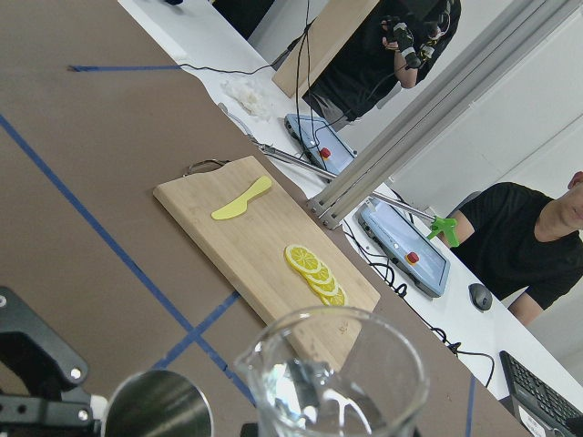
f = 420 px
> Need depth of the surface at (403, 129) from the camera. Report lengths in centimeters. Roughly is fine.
Around 65cm
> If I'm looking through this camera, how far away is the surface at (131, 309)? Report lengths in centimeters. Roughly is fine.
Around 43cm
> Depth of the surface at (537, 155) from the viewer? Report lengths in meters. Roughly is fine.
Around 2.29m
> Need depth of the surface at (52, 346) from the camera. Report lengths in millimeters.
Around 200mm
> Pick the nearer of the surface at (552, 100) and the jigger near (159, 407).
The jigger near (159, 407)
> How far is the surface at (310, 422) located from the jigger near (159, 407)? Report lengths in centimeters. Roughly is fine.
Around 9cm
